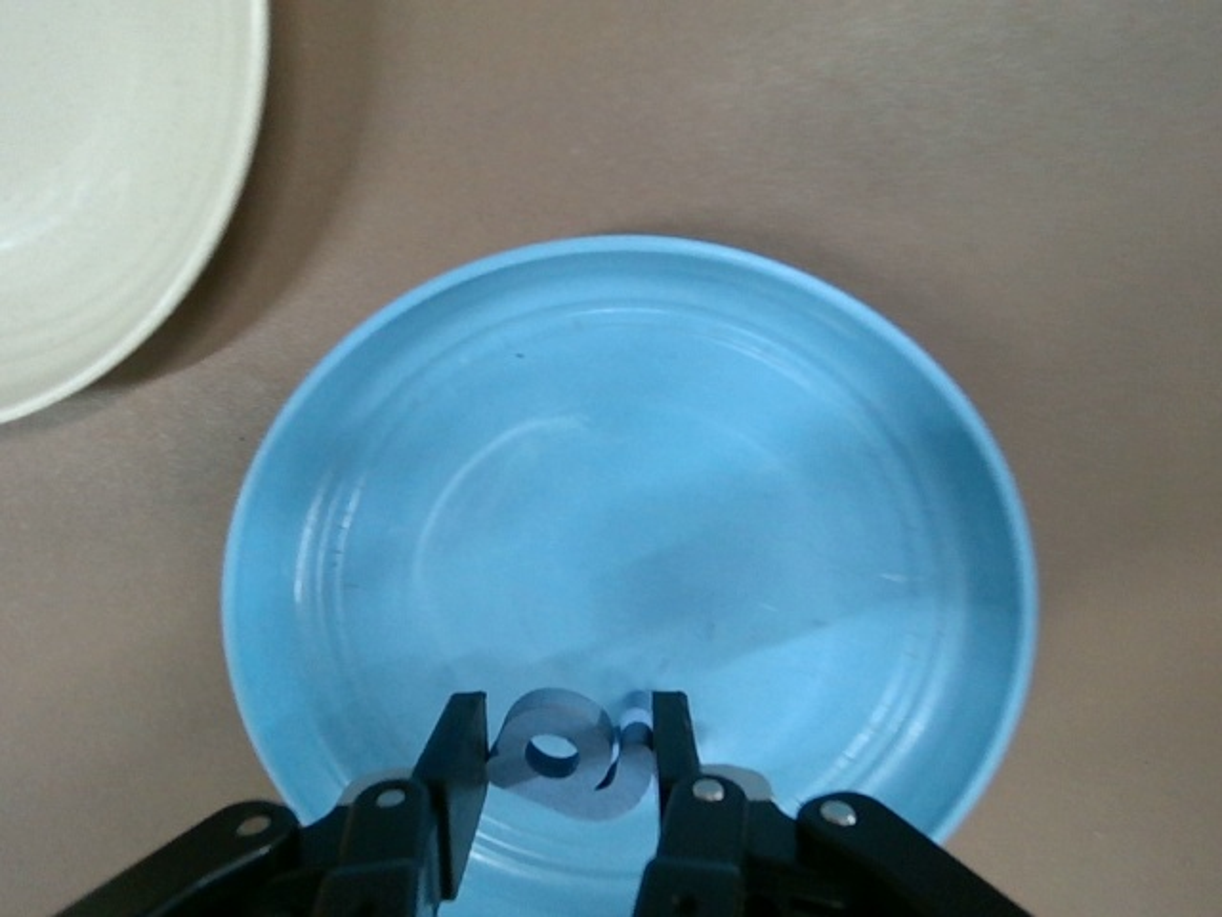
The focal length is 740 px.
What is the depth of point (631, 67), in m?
0.173
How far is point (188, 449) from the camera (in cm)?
19.9
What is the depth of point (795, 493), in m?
0.192
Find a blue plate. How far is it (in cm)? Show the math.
Position in the image: (613, 467)
Edge pixels: (235, 521), (1027, 543)
Span in pixels = √((1027 - 235)² + (543 - 521)²) = 792 px
Real span ≈ 18.8 cm
Distance = focal length · real span / span in pixels = 740 · 18.8 / 792 = 17.6 cm
